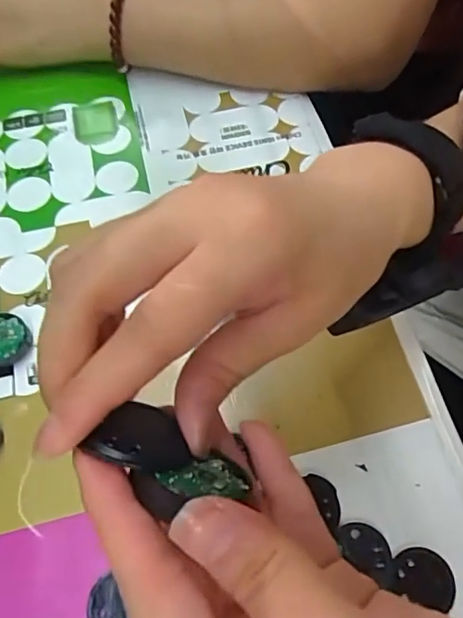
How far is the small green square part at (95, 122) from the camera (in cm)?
37.8
